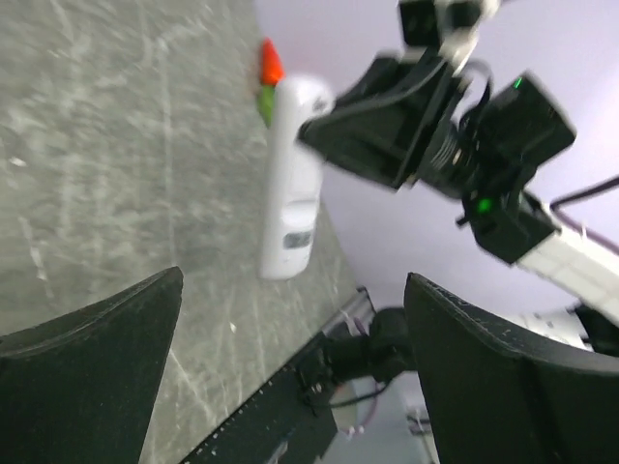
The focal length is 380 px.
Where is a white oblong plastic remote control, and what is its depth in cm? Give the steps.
Pixel: (304, 97)
Endpoints: (278, 278), (307, 75)
Size in the image = √((307 - 278)² + (278 - 75)²) = 205 px
Real size ≈ 13.8 cm
Depth = focal length × real size / size in the image = 380 × 13.8 / 205 = 25.6 cm
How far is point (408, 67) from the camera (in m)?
0.287
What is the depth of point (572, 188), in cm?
66.5
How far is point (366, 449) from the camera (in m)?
0.584
